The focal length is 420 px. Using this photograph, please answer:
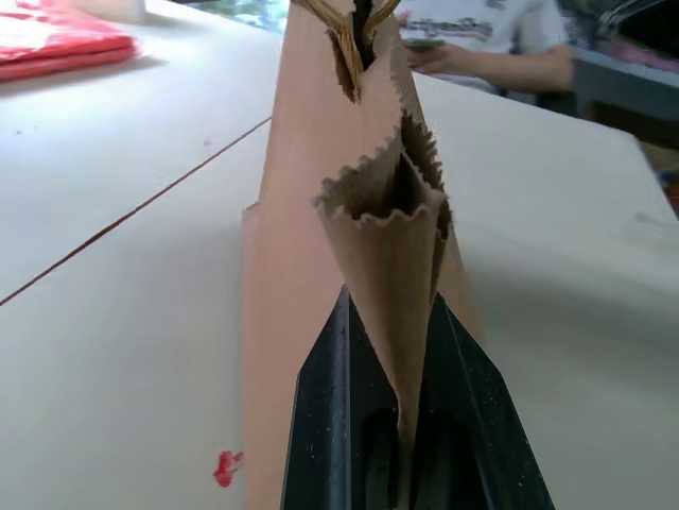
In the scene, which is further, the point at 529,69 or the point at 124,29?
the point at 529,69

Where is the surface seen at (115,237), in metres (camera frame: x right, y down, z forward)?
(-0.128, -0.012, 0.239)

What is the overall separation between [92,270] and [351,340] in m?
0.200

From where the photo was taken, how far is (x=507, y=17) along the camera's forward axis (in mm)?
935

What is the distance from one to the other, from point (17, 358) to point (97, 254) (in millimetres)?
68

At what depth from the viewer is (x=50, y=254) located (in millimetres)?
221

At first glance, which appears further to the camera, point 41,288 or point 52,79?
point 52,79

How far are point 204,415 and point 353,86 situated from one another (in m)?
0.144

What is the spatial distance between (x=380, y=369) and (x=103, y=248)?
8.55 inches

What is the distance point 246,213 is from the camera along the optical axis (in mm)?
272

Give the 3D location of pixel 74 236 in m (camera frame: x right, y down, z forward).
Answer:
(-0.148, -0.012, 0.234)

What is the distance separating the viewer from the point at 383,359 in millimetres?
62

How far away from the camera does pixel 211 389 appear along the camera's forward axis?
0.180m

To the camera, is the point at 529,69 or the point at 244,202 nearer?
the point at 244,202

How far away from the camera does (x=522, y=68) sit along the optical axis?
3.039 ft

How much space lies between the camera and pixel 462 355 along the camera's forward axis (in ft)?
0.224

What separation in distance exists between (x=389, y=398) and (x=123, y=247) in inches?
8.60

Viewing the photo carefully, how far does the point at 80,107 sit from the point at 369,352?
0.393 meters

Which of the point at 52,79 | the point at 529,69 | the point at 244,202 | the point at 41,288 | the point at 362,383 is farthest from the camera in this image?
the point at 529,69

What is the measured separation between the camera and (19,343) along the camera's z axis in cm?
18.2

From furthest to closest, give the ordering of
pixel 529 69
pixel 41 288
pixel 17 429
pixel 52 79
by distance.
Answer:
1. pixel 529 69
2. pixel 52 79
3. pixel 41 288
4. pixel 17 429

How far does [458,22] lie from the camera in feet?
3.064

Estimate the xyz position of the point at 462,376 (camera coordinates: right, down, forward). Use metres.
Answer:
(0.019, 0.018, 0.065)
